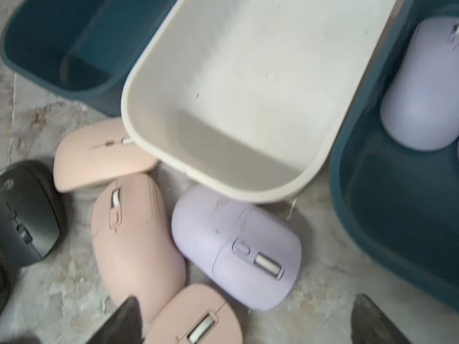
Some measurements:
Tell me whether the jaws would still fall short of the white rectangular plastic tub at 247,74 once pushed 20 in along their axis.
No
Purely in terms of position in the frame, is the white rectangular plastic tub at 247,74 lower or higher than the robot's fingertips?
Higher
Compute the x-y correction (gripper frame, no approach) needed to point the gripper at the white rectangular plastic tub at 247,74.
Left 0.1 in / up 1.0 in
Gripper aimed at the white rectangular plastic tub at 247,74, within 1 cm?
No
